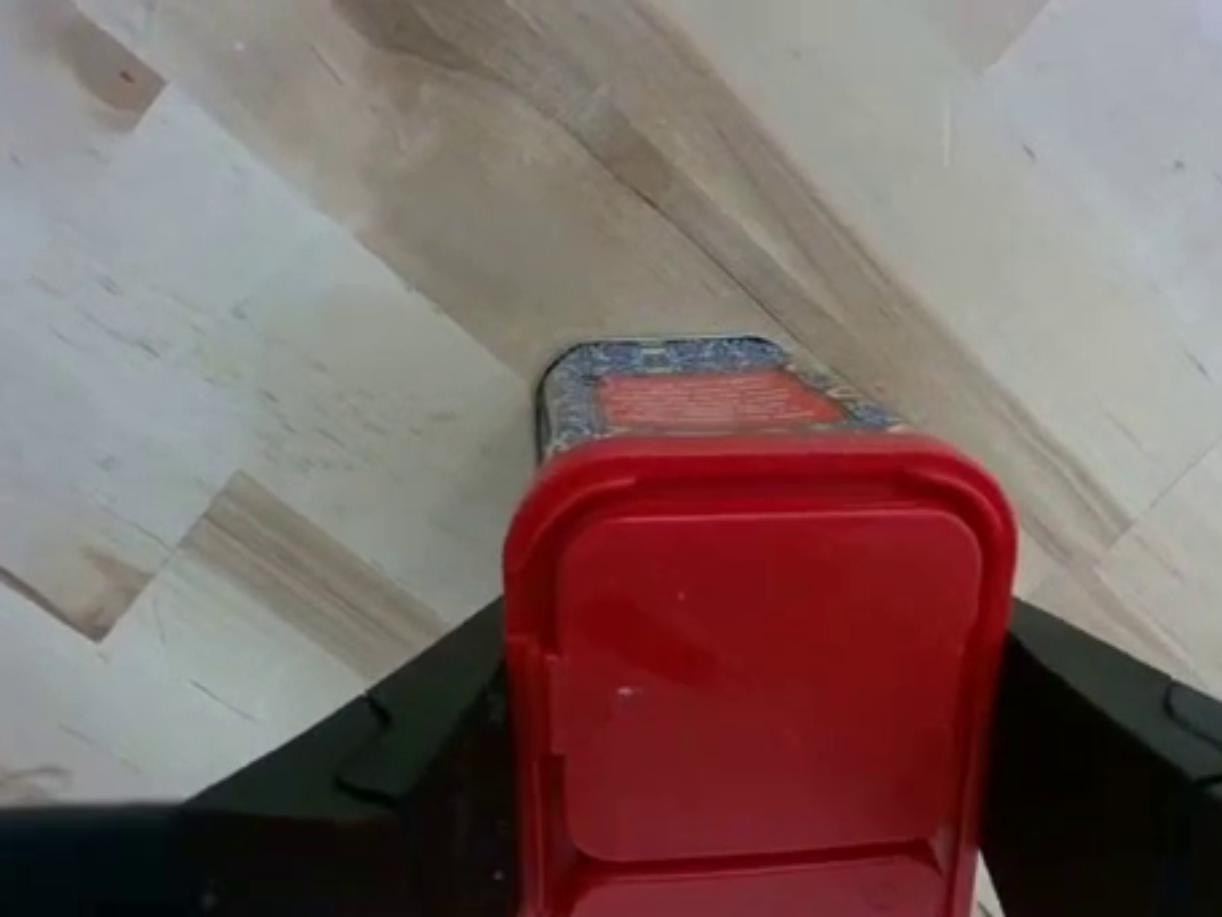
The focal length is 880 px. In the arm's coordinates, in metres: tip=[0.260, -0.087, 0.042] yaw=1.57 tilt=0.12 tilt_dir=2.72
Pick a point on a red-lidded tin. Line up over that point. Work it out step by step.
Red-lidded tin: pixel (754, 668)
Where the gripper would land: (757, 623)
Gap right in the image ≈ -0.005 m
Gap up in the image ≈ 0.009 m, after correcting for the viewing angle (in raw pixels, the point is below the landing spot)
Image right, in the arm's axes = (cos(yaw), sin(yaw)) = (cos(1.57), sin(1.57)) = (0.001, 1.000)
Image up, in the arm's axes = (-sin(yaw), cos(yaw)) = (-1.000, 0.001)
Move = gap right × image right + gap up × image up = -0.005 × (0.001, 1.000) + 0.009 × (-1.000, 0.001) = (-0.009, -0.005) m
New position = tip + move = (0.260, -0.087) + (-0.009, -0.005) = (0.251, -0.092) m
Length of the move = √((-0.009)² + (-0.005)²) = 0.010 m
Lined up already (within 0.02 m)? 0.010 < 0.02, so yes
